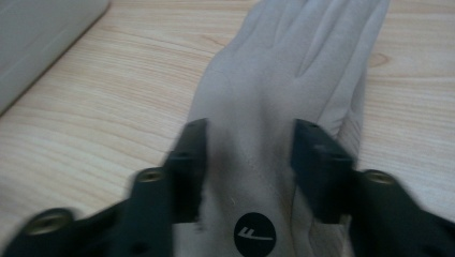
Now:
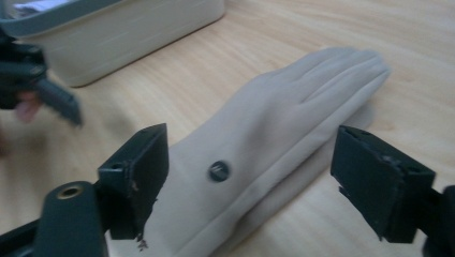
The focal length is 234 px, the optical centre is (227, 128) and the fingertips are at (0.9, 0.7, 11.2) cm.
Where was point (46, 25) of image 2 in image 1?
out of view
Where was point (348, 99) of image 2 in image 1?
[354, 48]
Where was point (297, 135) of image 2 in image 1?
[312, 118]
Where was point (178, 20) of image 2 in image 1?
[48, 27]
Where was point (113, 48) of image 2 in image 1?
out of view
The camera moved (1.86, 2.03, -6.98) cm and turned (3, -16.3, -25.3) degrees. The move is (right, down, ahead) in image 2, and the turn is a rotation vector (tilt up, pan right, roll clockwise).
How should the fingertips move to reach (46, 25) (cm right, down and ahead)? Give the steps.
Match in image 1: out of view, so can't triangulate
Depth by eye ~ 22.3 cm
Right of the camera ~ -17.4 cm
Down from the camera ~ -10.0 cm
From the fingertips = (right, down, depth) - fingertips = (-17.4, -10.0, 22.3) - (0.9, 0.7, 11.2) = (-18.3, -10.7, 11.1) cm
Between the fingers? no
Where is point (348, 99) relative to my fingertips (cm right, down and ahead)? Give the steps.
Match in image 1: (354, 48)
Lens distortion: small
Without the rotation = (354, 48) rotated by (-3, 16.3, 25.3) degrees = (483, 136)
Shift in x = 483 - 348 = 135 px
Pixels from centre = 483 - 227 = 256 px
Depth = (focal length * move right - pixels from centre * move ahead) / shift = (234 * 1.86 - 256 * (-6.98)) / 135 = (435.24 - (-1786.88)) / 135 = 2222.12 / 135 = 16.5 cm
Right of the camera = (x - centre x) * depth / focal length = (348 - 227) * 16.5 / 234 = 8.5 cm
Down from the camera = (y - centre y) * depth / focal length = (99 - 128) * 16.5 / 234 = -2.0 cm
From the fingertips = (right, down, depth) - fingertips = (8.5, -2.0, 16.5) - (0.9, 0.7, 11.2) = (7.6, -2.7, 5.3) cm
Between the fingers? no
